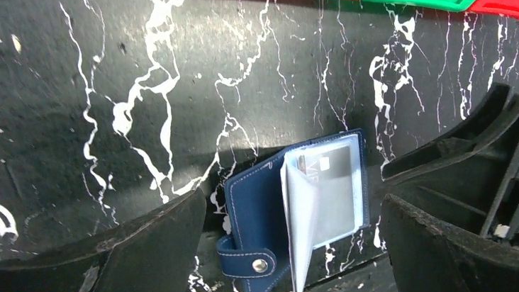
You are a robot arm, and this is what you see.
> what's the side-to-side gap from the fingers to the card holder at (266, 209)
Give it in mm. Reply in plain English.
Laterally, the card holder at (266, 209) lies away from the gripper tips by 19 millimetres to the left.
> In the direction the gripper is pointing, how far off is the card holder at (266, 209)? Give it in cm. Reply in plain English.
The forward distance from the fingertips along the gripper's pointing direction to the card holder at (266, 209) is 3.3 centimetres.
